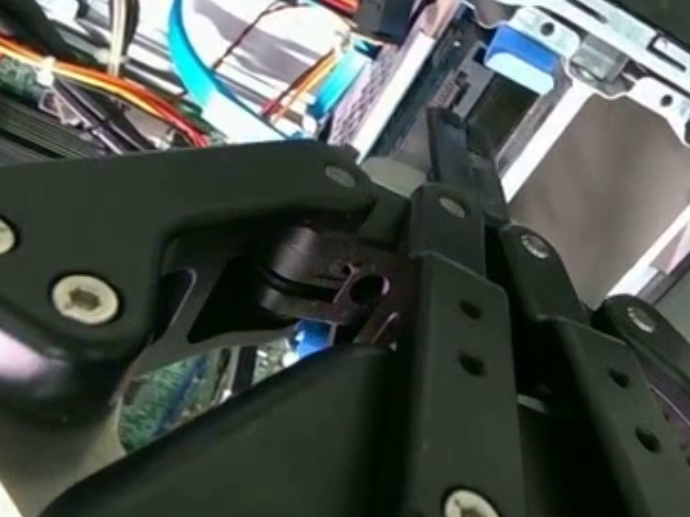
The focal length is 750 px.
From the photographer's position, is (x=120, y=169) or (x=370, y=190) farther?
(x=370, y=190)

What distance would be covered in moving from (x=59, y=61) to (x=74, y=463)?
20.0 cm

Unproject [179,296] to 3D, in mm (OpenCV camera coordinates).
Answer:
(-22, 5, 101)

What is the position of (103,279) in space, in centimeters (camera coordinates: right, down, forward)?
(-2.4, 0.2, 7.6)

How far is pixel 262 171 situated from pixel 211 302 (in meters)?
0.021

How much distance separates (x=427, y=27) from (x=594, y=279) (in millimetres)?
113

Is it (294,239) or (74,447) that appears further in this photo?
(294,239)

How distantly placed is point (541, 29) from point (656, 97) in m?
0.034

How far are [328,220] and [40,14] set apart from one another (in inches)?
7.17

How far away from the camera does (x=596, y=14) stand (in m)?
0.155

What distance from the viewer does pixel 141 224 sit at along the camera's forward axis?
8.5 centimetres

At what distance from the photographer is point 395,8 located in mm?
143

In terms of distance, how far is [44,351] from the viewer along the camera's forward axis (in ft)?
0.223

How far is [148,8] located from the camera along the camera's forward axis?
333 millimetres

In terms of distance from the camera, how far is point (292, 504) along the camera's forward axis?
69mm

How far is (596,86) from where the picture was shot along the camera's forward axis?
0.178m

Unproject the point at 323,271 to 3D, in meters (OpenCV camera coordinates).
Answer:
(-0.003, 0.002, 0.112)

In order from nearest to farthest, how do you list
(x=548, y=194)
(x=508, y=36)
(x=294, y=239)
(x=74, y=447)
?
(x=74, y=447) < (x=294, y=239) < (x=508, y=36) < (x=548, y=194)

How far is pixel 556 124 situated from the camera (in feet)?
0.612

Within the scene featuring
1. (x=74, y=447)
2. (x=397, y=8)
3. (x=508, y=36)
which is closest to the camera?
(x=74, y=447)

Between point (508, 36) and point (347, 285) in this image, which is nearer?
point (347, 285)

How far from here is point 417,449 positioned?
7.0cm

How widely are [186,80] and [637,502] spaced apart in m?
0.128
